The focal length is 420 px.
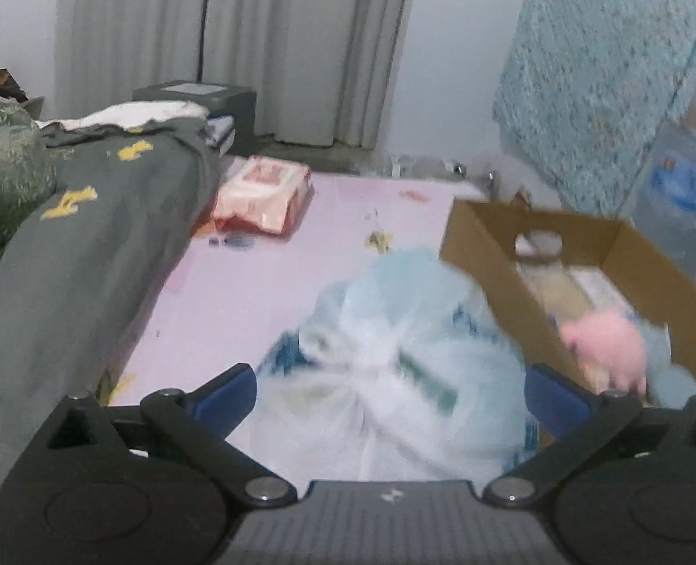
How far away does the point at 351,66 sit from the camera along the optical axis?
217.6 centimetres

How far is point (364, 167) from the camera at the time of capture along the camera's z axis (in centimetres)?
223.1

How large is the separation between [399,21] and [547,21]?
2.779 ft

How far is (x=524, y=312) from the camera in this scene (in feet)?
1.037

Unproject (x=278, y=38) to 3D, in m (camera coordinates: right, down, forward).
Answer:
(-0.428, -1.379, 2.053)

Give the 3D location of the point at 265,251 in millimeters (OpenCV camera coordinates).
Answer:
(-108, -40, 533)

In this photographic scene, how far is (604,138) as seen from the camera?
118.7cm

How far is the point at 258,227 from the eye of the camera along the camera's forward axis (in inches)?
21.75

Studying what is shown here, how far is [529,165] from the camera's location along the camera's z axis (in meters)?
1.748

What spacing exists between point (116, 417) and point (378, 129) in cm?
244.8

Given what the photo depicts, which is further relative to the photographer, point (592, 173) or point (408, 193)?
point (592, 173)

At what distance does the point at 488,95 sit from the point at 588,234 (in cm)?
178.3

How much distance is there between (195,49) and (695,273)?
8.416ft

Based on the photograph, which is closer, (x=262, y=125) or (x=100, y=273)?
(x=100, y=273)

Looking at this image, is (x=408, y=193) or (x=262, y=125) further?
(x=262, y=125)

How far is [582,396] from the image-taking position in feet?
0.327

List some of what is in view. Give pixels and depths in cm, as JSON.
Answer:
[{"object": "plastic bag", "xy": [387, 353], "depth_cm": 28.5}]

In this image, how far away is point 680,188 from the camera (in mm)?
670
